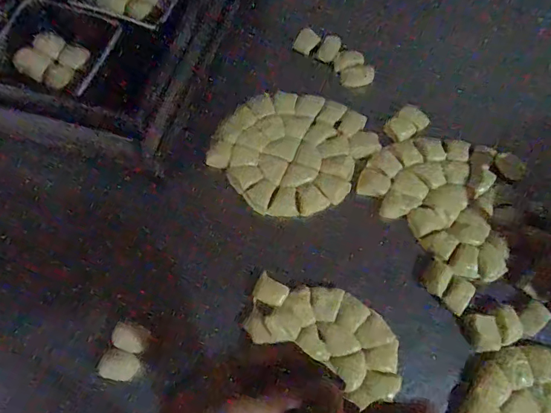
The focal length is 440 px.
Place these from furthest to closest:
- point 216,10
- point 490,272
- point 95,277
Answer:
point 216,10, point 490,272, point 95,277

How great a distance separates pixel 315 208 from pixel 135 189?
0.716 feet

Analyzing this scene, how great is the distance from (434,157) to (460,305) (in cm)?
19.1

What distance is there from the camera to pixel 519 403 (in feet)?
1.582

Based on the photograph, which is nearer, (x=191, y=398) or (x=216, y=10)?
(x=191, y=398)

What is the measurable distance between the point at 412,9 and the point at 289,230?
362 millimetres

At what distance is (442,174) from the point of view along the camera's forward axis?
575 millimetres

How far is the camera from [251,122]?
58.5 centimetres

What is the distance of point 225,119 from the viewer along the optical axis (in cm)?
57.8

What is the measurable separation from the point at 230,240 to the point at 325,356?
17.5cm

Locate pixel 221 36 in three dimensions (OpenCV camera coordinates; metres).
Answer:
(-0.072, -0.226, 0.589)

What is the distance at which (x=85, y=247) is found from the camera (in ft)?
1.574

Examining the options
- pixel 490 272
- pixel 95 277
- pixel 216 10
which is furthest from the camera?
pixel 216 10

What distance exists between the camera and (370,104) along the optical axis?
2.014 ft

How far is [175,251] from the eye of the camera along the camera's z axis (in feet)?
1.736

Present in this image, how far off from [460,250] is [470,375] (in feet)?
0.463

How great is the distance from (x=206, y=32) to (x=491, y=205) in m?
0.426

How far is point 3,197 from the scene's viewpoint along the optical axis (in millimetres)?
413

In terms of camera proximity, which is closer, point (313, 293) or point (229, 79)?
point (313, 293)

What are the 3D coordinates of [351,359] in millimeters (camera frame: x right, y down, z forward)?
(85, 171, 495)

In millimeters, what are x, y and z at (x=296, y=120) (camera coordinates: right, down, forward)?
(28, -115, 595)

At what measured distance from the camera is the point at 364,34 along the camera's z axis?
2.102 feet

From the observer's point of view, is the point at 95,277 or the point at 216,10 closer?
the point at 95,277
